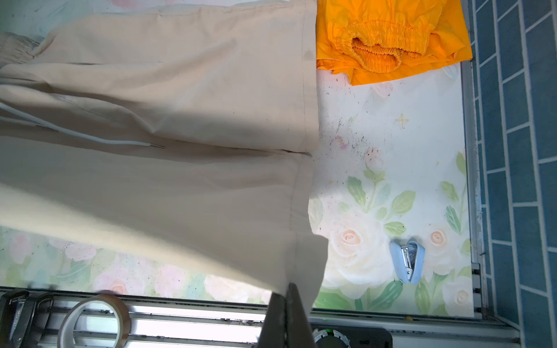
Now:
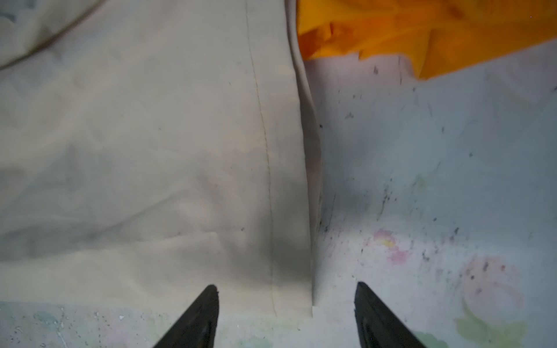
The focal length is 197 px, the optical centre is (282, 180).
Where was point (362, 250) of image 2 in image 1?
[330, 143]
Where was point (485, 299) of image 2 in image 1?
[372, 162]
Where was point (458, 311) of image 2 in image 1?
[364, 167]
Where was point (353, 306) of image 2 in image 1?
[326, 166]
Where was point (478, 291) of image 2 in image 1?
[370, 159]
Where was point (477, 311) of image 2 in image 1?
[370, 167]
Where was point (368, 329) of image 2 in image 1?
on the gripper
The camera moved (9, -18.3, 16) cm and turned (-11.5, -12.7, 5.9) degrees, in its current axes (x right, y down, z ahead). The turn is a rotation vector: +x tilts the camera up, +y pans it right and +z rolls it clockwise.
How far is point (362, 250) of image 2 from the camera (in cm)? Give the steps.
Match in image 1: (330, 143)
Lens distortion: small
Without the rotation = (330, 143) rotated by (11.5, 12.7, -5.9) degrees = (378, 86)
Disparity in y = 86 - 250 = -164 px
Pixels from centre = 86 - 180 = -94 px
Depth = (focal length × move down - pixels from centre × move ahead) / disparity = (197 × (-18.3) - (-94) × 16) / (-164) = (-3605.1 - (-1504)) / (-164) = -2101.1 / (-164) = 12.8 cm
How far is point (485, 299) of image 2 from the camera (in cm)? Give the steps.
Match in image 1: (372, 162)
Lens distortion: small, but non-square pixels can throw off triangulation
Estimated depth ≈ 12.5 cm
